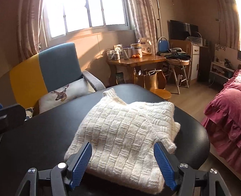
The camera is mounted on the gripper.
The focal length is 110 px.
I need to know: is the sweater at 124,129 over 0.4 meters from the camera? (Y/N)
N
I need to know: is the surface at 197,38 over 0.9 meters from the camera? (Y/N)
Y
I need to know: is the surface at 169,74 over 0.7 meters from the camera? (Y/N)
Y
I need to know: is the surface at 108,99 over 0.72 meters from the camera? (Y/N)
N
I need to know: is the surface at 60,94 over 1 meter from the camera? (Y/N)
N
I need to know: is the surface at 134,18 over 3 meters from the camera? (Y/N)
N
